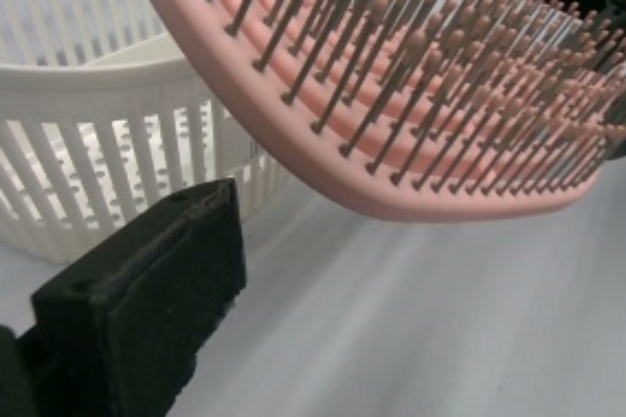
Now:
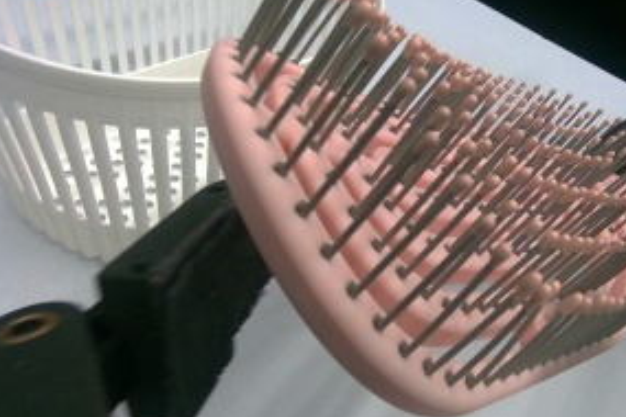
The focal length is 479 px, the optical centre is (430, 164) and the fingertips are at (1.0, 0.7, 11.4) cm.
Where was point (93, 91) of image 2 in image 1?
[60, 88]
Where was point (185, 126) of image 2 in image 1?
[164, 109]
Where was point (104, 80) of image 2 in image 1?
[70, 75]
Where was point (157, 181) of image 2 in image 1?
[142, 174]
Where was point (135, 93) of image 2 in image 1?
[106, 83]
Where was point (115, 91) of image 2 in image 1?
[84, 85]
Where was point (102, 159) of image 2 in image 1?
[80, 161]
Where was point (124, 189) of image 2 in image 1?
[109, 189]
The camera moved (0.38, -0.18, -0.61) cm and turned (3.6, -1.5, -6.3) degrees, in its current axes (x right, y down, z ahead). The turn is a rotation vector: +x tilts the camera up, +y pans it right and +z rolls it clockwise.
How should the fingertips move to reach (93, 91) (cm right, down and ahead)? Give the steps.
Match in image 1: (60, 88)
Lens distortion: small
With the camera's turn undone = (60, 88) rotated by (-3.6, 1.5, 6.3) degrees = (92, 82)
Parallax in y = 82 - 91 = -9 px, too small to triangulate
Estimated depth ≈ 12.8 cm
Right of the camera = (x - centre x) · depth / focal length = (93 - 430) · 12.8 / 479 = -9.0 cm
Down from the camera = (y - centre y) · depth / focal length = (91 - 164) · 12.8 / 479 = -2.0 cm
Offset = (right, down, depth) - fingertips = (-9.0, -2.0, 12.8) - (1.0, 0.7, 11.4) = (-10.0, -2.7, 1.4) cm
Would closing now pinch that exact spot? no
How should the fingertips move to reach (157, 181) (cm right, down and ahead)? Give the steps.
Match in image 1: (142, 174)
Lens distortion: small
With the camera's turn undone = (142, 174) rotated by (-3.6, 1.5, 6.3) degrees = (157, 173)
Parallax in y = 173 - 181 = -8 px, too small to triangulate
Estimated depth ≈ 15.7 cm
Right of the camera ≈ -9.1 cm
Down from the camera ≈ 0.5 cm
Offset = (right, down, depth) - fingertips = (-9.1, 0.5, 15.7) - (1.0, 0.7, 11.4) = (-10.1, -0.2, 4.3) cm
Would closing now pinch that exact spot? no
